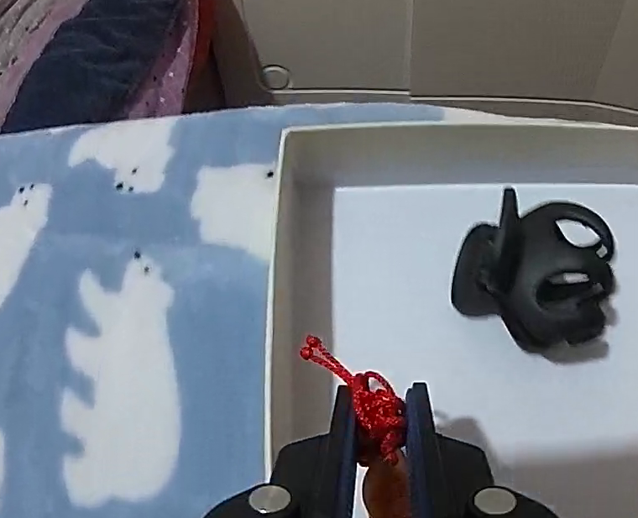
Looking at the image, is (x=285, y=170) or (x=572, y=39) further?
(x=572, y=39)

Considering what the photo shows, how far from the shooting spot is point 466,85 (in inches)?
39.14

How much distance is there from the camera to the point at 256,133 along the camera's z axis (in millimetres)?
219

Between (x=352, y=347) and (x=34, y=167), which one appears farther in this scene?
(x=34, y=167)

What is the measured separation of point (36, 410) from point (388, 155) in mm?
161

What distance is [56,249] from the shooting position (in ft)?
0.66

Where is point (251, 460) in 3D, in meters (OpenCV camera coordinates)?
(-0.023, 0.063, 0.156)

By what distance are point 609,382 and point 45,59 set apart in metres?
0.73

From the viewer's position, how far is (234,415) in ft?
0.54

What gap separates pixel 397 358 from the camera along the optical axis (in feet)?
0.55

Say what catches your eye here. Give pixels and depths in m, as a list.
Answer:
- white tray [275, 327]: 0.142 m
- orange gourd charm [387, 515]: 0.106 m

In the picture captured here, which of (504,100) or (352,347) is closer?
(352,347)

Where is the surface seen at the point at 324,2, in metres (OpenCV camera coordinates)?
(-0.001, -0.469, 0.869)

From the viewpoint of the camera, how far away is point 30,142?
0.23 metres

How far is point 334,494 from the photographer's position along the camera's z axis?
7.9 cm

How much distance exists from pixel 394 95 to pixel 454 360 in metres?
0.96

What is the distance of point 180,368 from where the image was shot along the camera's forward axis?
0.564 ft

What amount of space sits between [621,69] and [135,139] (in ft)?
3.32
